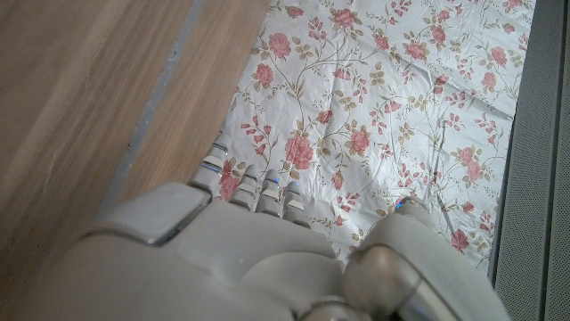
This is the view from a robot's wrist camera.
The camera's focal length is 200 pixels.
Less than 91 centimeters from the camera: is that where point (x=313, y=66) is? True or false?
true

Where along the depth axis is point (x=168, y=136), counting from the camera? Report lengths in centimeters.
26 centimeters

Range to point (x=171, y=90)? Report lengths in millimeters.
235 millimeters

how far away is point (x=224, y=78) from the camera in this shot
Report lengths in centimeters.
39 centimeters

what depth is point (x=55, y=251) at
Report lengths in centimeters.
16 centimeters

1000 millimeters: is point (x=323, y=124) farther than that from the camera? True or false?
false

